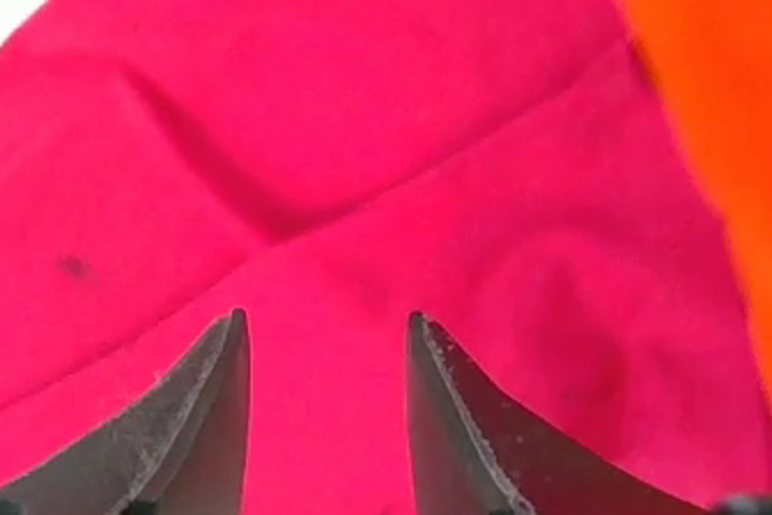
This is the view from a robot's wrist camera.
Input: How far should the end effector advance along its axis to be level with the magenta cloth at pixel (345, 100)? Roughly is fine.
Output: Approx. 15 cm.
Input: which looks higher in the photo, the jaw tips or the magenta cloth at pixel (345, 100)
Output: The magenta cloth at pixel (345, 100).
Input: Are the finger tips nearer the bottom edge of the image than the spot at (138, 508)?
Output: No.
